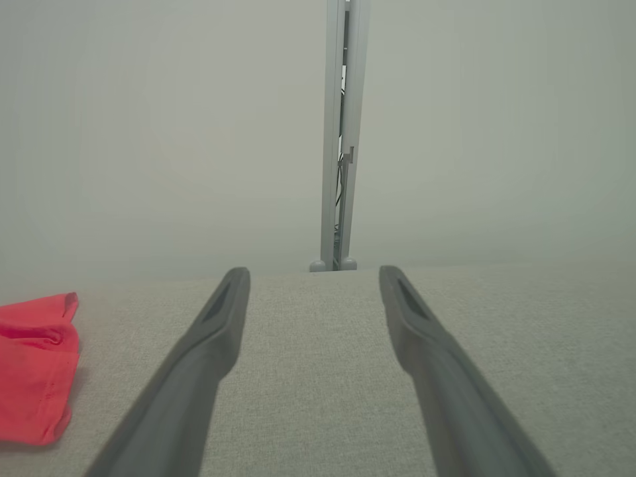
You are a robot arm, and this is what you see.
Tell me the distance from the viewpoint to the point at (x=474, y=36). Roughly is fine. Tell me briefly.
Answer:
Its depth is about 60 cm.
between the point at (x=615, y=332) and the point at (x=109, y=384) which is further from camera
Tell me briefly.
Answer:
The point at (x=615, y=332) is the more distant one.
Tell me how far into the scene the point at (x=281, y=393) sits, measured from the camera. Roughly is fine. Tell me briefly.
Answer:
The camera is 27 cm from the point at (x=281, y=393).
